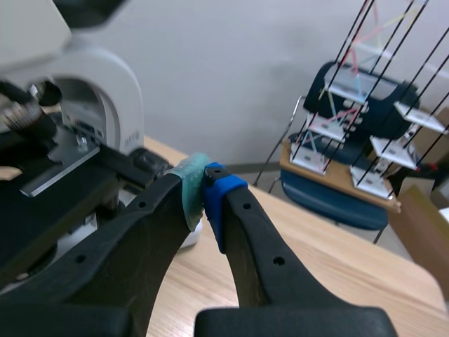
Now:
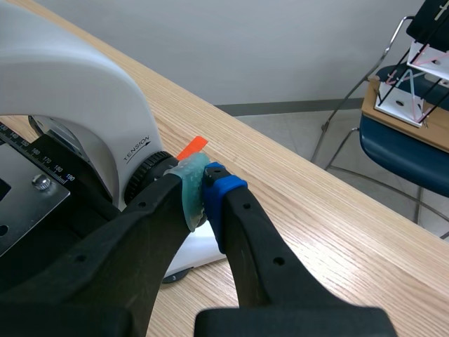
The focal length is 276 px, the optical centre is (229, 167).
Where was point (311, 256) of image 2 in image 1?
hidden
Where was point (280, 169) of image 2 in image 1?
hidden
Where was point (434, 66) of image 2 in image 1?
[324, 128]
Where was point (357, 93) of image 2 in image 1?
[276, 156]
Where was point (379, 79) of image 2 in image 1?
[290, 141]
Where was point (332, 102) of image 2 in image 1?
[258, 165]
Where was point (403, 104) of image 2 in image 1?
[309, 159]
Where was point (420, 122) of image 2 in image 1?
[324, 171]
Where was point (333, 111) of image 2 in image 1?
[259, 173]
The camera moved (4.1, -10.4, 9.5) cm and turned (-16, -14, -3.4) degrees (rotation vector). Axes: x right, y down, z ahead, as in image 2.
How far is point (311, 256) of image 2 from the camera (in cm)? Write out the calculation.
Match in image 1: hidden, so can't triangulate
Estimated depth: about 34.3 cm
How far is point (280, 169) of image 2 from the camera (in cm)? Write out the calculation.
Match in image 1: hidden, so can't triangulate
Estimated depth: about 40.6 cm
